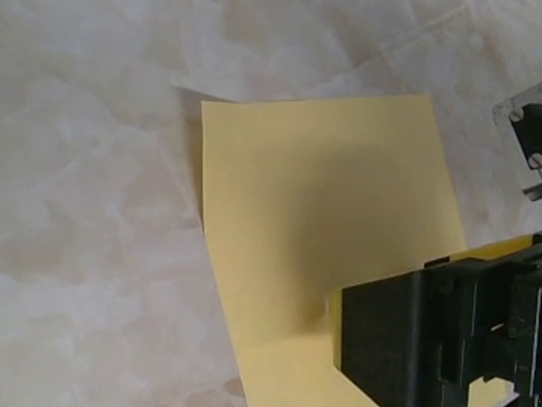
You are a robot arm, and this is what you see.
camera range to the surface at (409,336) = 21.8 cm
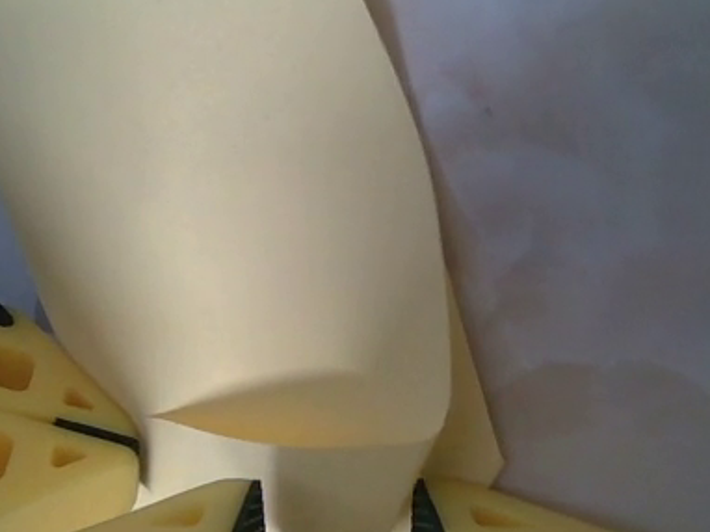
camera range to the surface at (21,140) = 13.5 cm
